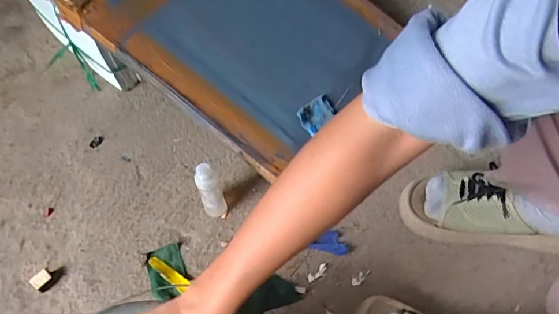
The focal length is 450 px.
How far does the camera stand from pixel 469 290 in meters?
0.58

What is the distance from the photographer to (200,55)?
25.92 inches

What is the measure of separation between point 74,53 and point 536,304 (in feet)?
2.68

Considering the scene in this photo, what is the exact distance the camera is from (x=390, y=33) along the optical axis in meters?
0.80

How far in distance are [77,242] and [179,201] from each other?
0.499 feet

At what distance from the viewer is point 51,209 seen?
0.67 m

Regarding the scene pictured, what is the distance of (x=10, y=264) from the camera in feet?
2.04

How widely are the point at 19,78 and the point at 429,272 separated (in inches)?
30.90

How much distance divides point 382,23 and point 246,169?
36.4cm

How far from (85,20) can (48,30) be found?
1.028 feet

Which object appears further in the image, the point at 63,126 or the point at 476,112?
the point at 63,126

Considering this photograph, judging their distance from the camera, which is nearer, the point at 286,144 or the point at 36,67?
the point at 286,144

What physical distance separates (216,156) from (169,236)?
149mm

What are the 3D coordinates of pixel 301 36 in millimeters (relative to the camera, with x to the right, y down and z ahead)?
(36, -197, 729)

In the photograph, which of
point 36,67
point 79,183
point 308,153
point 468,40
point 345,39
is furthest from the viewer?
point 36,67

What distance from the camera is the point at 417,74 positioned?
0.27 m

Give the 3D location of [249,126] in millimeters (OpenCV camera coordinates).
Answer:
(-44, -45, 645)

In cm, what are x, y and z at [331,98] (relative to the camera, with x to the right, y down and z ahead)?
(8.3, -9.2, 70.7)

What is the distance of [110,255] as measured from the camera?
619 mm

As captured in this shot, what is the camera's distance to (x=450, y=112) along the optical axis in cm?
27.1

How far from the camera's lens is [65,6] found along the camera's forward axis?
64.2 centimetres

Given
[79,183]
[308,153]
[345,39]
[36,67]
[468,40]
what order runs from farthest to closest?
1. [36,67]
2. [345,39]
3. [79,183]
4. [308,153]
5. [468,40]

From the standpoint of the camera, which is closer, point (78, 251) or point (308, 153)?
point (308, 153)
